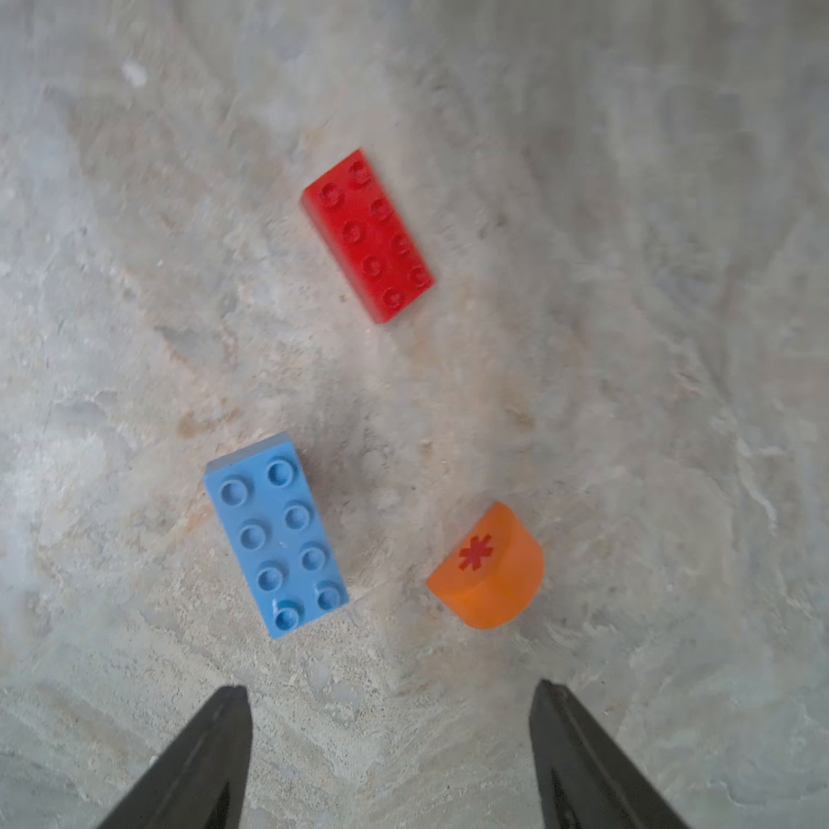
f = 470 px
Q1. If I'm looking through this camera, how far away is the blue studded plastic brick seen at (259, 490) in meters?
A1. 0.163 metres.

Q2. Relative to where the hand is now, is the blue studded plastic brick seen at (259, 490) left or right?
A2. Left.

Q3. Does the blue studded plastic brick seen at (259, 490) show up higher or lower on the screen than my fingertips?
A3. Higher.

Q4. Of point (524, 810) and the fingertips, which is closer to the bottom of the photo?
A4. Point (524, 810).

